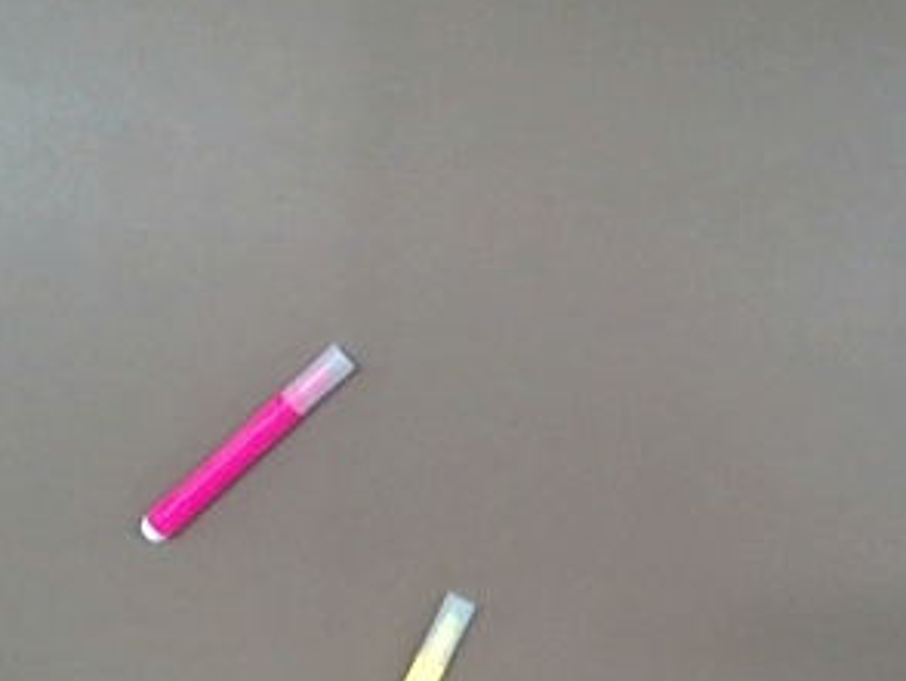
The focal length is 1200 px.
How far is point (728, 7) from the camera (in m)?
0.56
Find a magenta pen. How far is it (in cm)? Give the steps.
Position in the image: (291, 405)
Opposite edges: (146, 537), (346, 354)
Size in pixels = √((346 - 146)² + (537 - 354)²) = 271 px
Physical size ≈ 13.4 cm
Depth = focal length · physical size / size in pixels = 1200 · 13.4 / 271 = 59.3 cm
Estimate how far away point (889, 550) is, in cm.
59.5
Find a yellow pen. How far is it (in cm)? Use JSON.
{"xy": [432, 657], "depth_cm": 60.3}
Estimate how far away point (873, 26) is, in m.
0.56
